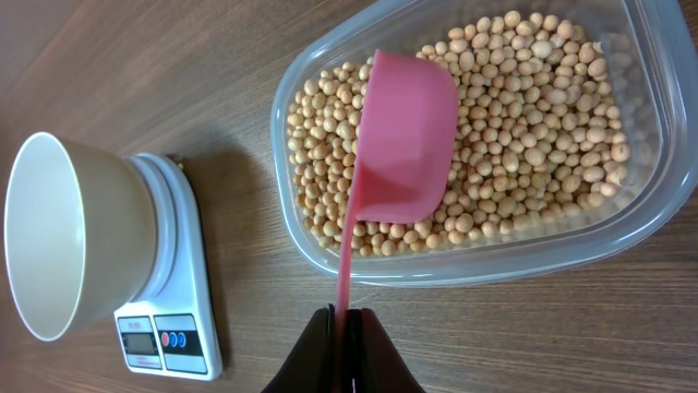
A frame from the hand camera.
measured depth of the spot at (339,55): 0.167 m.
depth reading for the spot at (101,222): 0.248 m.
measured depth of the spot at (502,174): 0.155 m.
the spot at (251,166) depth: 0.296 m.
distance camera to the spot at (469,127): 0.161 m.
the spot at (677,319) distance from lens: 0.151 m.
Euclidean distance the spot at (153,35) to the spot at (677,319): 0.478 m.
depth at the spot at (153,35): 0.380 m.
